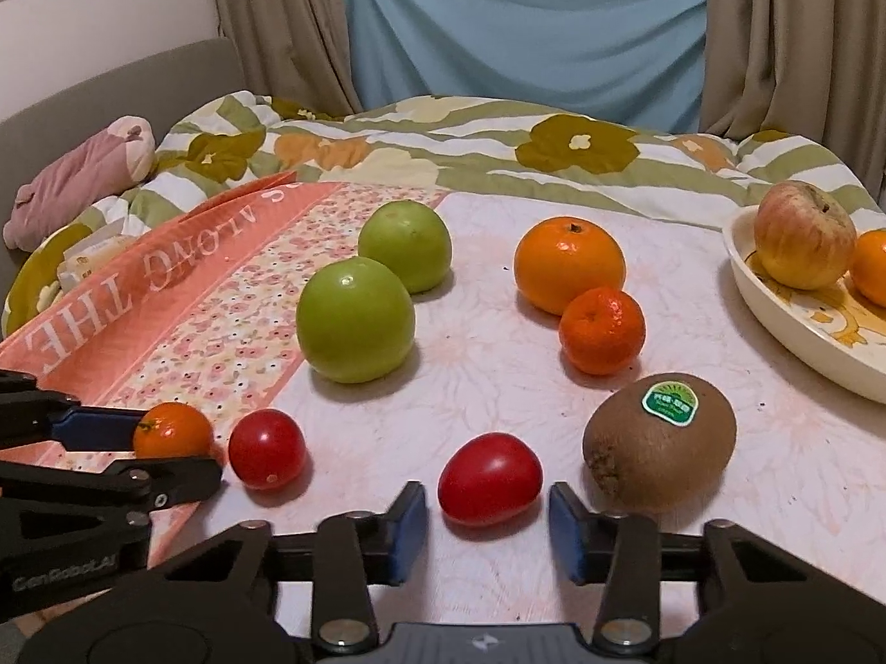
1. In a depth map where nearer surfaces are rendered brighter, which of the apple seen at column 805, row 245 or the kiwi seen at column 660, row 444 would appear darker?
The apple.
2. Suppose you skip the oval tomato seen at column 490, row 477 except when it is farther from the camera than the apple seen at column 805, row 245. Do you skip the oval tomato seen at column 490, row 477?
Yes.
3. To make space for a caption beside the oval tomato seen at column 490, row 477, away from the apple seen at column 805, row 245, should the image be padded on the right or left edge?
Left.
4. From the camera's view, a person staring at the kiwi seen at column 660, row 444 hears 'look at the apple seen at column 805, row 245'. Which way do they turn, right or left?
Right.
